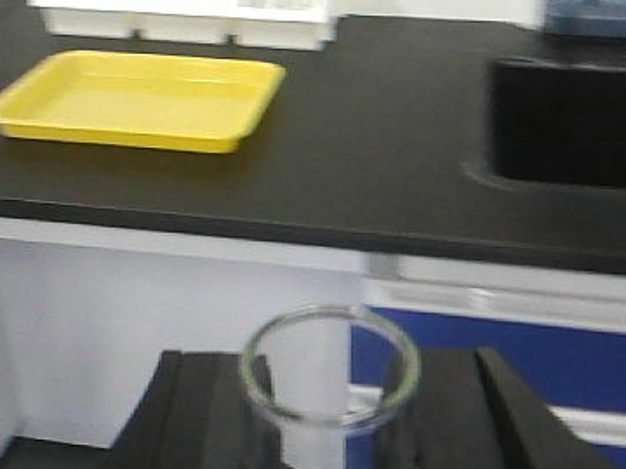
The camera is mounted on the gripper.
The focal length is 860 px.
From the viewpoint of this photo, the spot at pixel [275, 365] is 0.11m away.
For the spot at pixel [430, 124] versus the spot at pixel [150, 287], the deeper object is the spot at pixel [150, 287].
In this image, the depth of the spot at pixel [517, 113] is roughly 1.31m.
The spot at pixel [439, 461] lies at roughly 0.09m from the camera.
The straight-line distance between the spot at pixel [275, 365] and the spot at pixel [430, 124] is 1.00m.
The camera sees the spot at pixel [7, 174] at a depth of 0.97m.
